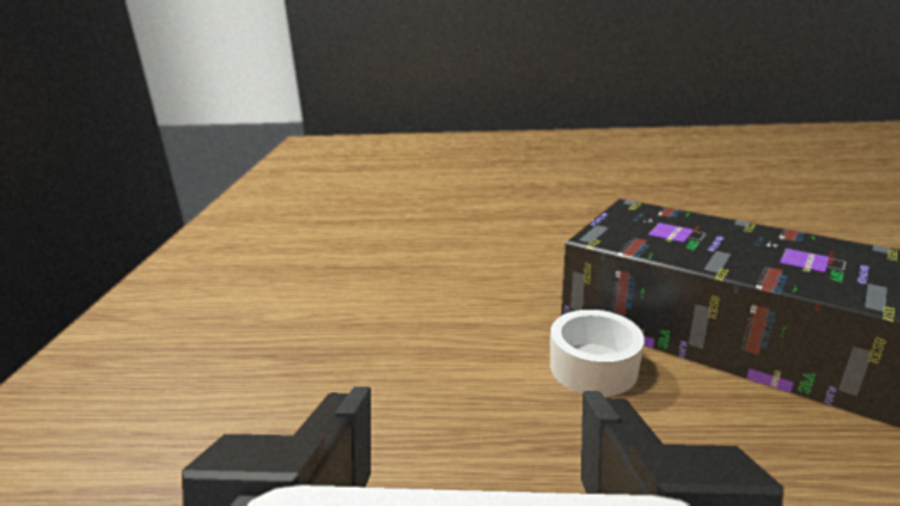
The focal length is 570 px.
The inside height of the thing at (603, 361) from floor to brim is 1.6cm.
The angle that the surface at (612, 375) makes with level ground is 88°.
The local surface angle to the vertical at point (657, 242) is 90°.
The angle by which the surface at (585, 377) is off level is 88°.
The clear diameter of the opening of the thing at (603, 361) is 3.1cm.
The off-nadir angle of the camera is 64°.
